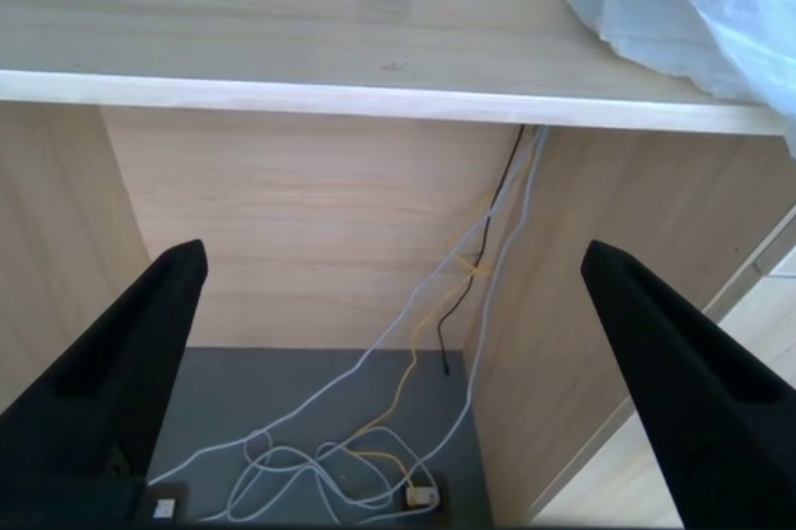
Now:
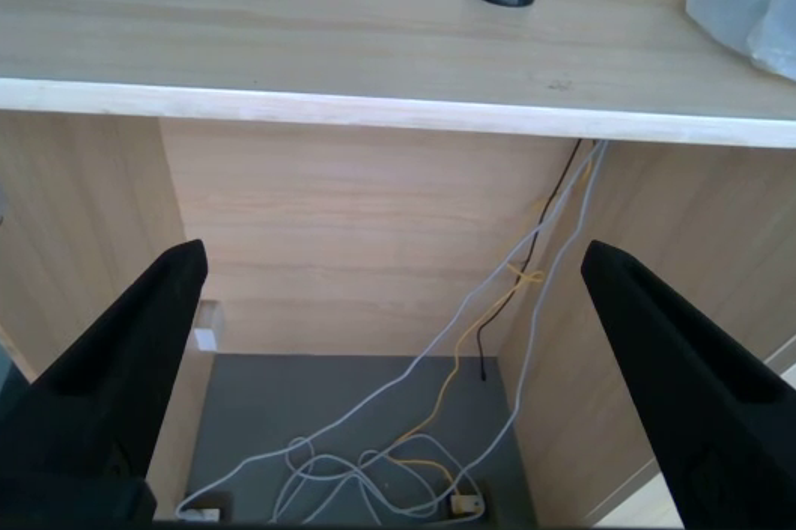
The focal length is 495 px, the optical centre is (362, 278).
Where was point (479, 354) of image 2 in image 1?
[440, 347]
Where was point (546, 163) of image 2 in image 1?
[491, 151]
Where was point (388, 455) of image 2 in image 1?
[346, 447]
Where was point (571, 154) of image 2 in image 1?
[515, 141]
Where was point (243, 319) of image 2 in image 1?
[203, 312]
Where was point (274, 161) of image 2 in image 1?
[217, 153]
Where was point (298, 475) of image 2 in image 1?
[254, 466]
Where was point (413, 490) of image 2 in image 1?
[368, 481]
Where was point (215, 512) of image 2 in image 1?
[170, 503]
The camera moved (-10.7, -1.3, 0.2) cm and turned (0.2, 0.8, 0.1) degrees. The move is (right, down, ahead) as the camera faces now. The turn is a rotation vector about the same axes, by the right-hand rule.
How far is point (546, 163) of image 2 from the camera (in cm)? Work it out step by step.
Same point in image 1: (491, 151)
Lens distortion: small
Corrected for the turn = (491, 151) rotated by (-0.2, -0.8, -0.1) degrees = (483, 153)
Disparity in x = 483 - 546 = -63 px
Pixels from centre = 483 - 362 = 121 px
Depth = (focal length * move right - pixels from centre * move ahead) / disparity = (495 * (-10.7) - 121 * 0.2) / (-63) = (-5296.5 - 24.2) / (-63) = -5320.7 / (-63) = 84.5 cm
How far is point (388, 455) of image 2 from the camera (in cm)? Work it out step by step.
Same point in image 1: (346, 447)
Lens distortion: small
Corrected for the turn = (346, 447) rotated by (-0.2, -0.8, -0.1) degrees = (339, 449)
Disparity in x = 339 - 388 = -49 px
Pixels from centre = 339 - 362 = -23 px
Depth = (focal length * move right - pixels from centre * move ahead) / disparity = (495 * (-10.7) - (-23) * 0.2) / (-49) = (-5296.5 - (-4.6)) / (-49) = -5291.9 / (-49) = 108.0 cm
